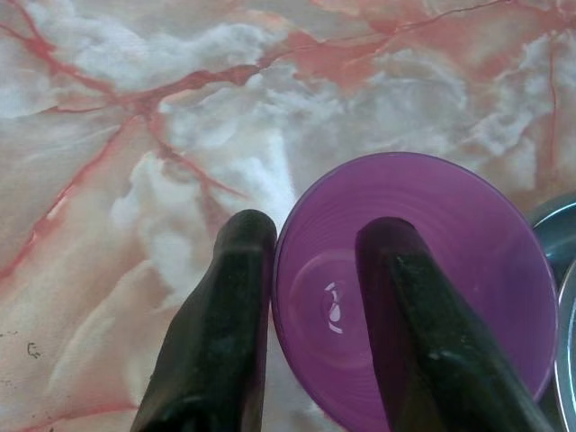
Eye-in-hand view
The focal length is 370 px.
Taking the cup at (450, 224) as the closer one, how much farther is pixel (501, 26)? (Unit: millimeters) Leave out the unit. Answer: 138
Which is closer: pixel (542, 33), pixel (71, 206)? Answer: pixel (71, 206)
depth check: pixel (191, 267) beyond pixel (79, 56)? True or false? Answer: False.
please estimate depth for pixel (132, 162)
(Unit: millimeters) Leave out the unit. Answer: 196
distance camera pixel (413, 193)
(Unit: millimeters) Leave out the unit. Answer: 124
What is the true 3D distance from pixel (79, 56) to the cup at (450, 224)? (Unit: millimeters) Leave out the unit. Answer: 232
